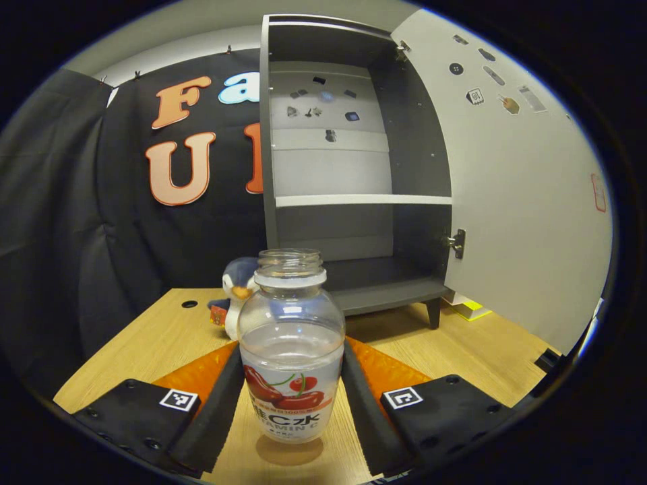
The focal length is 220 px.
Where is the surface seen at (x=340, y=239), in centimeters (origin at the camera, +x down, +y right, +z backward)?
(-0.9, 4.8, -59.1)

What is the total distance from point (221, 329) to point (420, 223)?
56.8cm

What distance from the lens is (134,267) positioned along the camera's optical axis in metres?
0.633

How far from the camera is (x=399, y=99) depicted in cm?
44.7

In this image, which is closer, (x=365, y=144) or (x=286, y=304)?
(x=286, y=304)

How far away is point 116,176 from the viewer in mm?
528

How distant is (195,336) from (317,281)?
0.459m

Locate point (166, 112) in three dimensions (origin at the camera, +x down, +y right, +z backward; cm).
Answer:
(-64.9, -63.1, -55.4)

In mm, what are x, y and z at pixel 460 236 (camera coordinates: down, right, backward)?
(-14, 256, -336)

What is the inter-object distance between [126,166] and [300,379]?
103.9cm

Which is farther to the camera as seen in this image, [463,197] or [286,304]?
[463,197]

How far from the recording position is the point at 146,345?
306 mm

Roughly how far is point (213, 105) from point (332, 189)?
0.638 m

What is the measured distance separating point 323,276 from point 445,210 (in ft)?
1.243

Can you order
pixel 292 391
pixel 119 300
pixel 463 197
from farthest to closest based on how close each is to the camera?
pixel 119 300
pixel 463 197
pixel 292 391

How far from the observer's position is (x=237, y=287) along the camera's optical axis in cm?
33.7

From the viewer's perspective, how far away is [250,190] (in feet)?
2.228

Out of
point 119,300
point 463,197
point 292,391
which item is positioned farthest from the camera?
point 119,300

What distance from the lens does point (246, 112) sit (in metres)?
0.633

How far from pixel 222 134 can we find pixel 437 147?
0.700 m

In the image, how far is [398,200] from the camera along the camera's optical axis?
0.330 metres

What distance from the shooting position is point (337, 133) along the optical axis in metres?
0.562

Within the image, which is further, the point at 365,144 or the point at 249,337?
the point at 365,144
